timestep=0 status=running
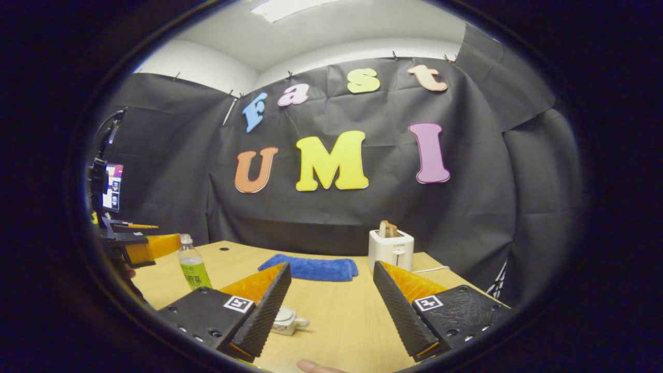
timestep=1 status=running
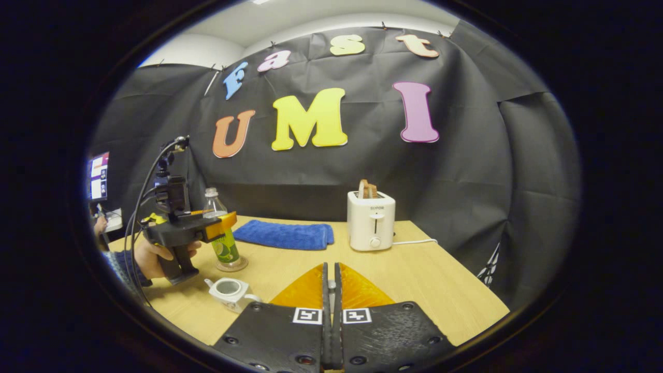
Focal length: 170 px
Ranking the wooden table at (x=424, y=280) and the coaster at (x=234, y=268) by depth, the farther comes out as the coaster.
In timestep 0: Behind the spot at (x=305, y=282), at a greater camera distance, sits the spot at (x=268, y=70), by 1283 mm.
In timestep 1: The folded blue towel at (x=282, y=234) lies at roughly 517 mm from the camera.
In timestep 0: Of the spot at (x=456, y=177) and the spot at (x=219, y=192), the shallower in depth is the spot at (x=456, y=177).
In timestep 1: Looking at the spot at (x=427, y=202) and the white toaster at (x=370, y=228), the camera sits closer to the white toaster at (x=370, y=228).
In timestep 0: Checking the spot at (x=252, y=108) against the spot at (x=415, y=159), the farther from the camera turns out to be the spot at (x=252, y=108).
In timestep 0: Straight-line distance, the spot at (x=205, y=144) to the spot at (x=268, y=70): 1834 mm.
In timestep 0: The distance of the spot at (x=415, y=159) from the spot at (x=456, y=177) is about 197 mm.
